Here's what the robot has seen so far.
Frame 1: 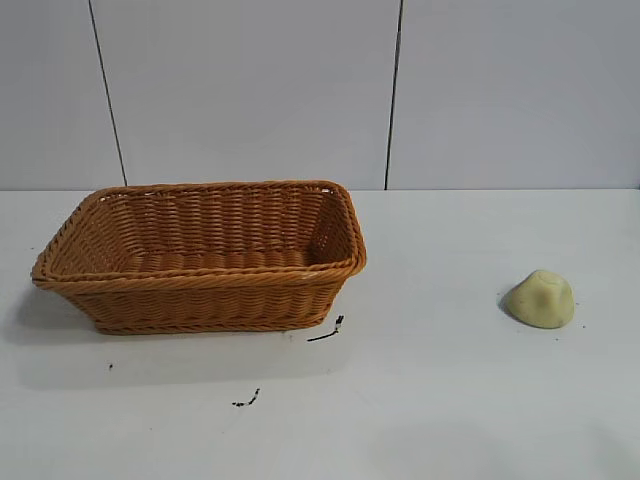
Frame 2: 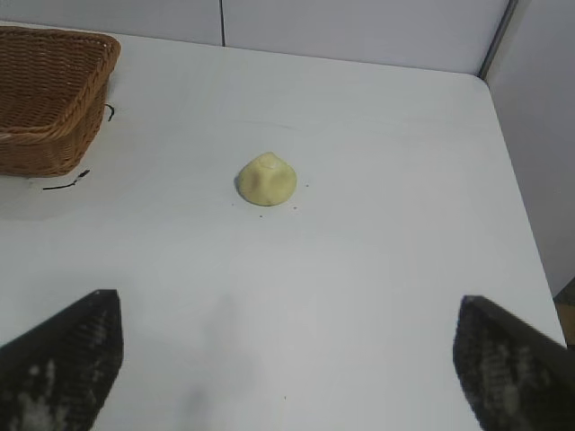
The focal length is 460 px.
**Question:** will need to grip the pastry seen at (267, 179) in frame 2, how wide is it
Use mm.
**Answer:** About 55 mm.

